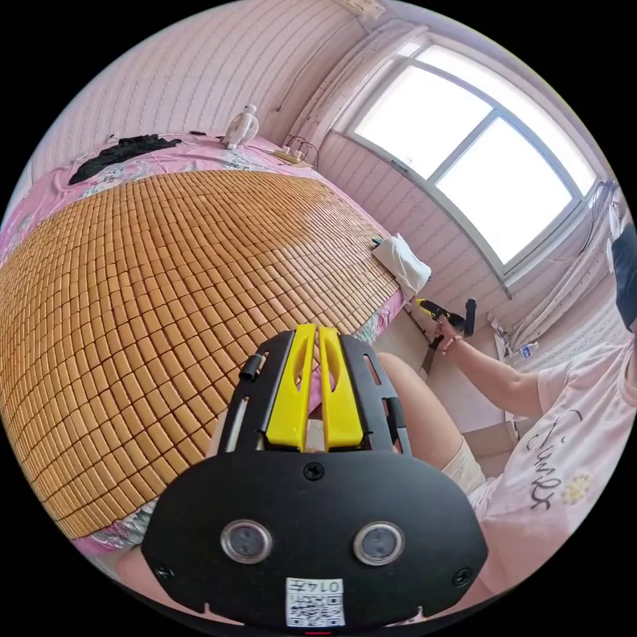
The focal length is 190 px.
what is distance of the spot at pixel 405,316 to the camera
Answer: Around 2.10 meters.
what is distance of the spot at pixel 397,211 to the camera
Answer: Around 1.51 meters.
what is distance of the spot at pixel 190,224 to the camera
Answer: Around 0.40 meters.
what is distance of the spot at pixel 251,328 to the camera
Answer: Around 0.35 meters.
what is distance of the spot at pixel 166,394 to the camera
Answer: Around 0.22 meters.
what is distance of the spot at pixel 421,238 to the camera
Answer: Around 1.50 meters.
